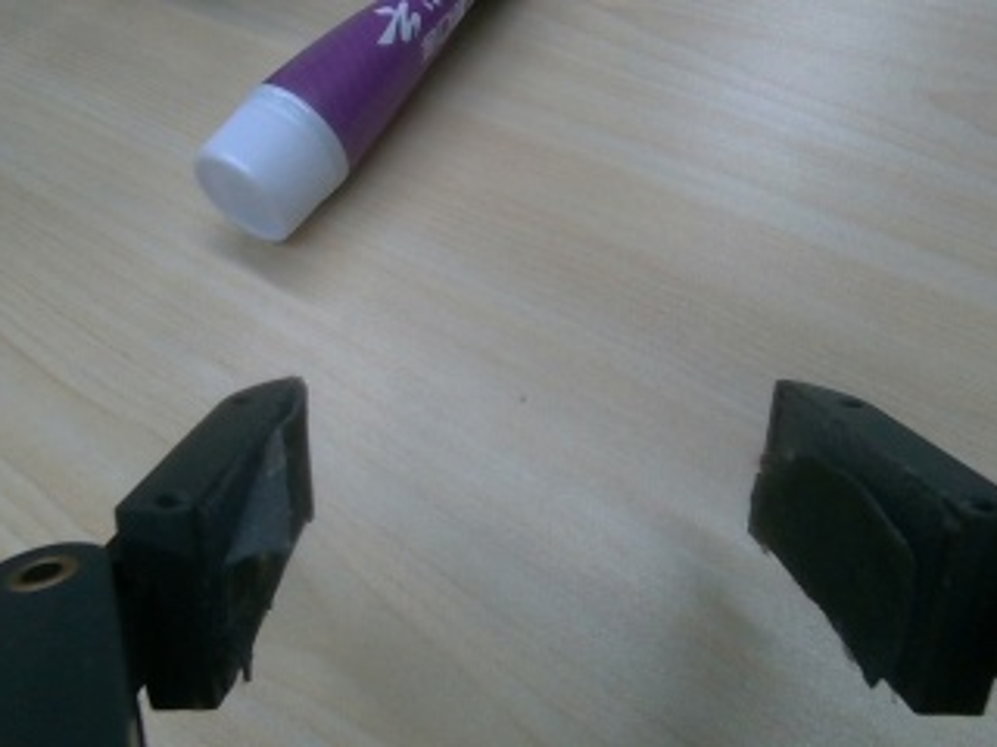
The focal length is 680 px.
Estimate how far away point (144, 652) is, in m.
0.067
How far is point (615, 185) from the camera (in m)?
0.172
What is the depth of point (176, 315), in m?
0.162
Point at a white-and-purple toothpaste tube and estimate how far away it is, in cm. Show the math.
Position in the image: (291, 141)
Endpoints: (298, 56), (377, 135)
Span in pixels = sqrt((377 - 298)**2 + (135 - 56)**2) = 112 px
Physical span ~ 2.5 cm
Distance = focal length * physical span / span in pixels = 680 * 2.5 / 112 = 15.2 cm
